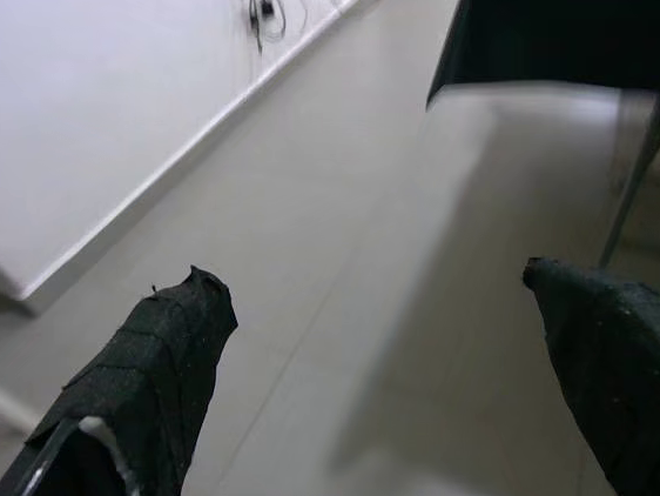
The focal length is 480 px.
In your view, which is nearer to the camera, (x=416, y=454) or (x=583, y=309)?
(x=583, y=309)

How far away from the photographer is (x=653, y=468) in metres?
0.065

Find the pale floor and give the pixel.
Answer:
(354, 256)

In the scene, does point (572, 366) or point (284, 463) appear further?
point (284, 463)

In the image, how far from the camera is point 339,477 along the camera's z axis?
0.816 meters

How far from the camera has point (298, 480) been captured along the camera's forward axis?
0.820 m

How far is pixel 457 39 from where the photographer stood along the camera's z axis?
1.398 feet

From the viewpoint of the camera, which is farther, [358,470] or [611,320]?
[358,470]

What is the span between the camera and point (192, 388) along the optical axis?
8.1 cm

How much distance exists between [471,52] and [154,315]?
16.69 inches

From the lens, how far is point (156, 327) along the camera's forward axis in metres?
0.076

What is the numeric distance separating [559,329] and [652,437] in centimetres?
2.7

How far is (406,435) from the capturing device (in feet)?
2.754

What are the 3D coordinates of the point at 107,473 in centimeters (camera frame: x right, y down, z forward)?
(-2.9, 2.9, 6.3)

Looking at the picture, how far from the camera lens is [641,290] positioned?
3.00 inches

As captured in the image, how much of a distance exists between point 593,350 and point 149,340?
0.071 m

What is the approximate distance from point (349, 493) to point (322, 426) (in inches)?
4.71

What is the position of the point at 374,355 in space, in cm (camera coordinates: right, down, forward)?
(8.7, 21.2, 94.1)
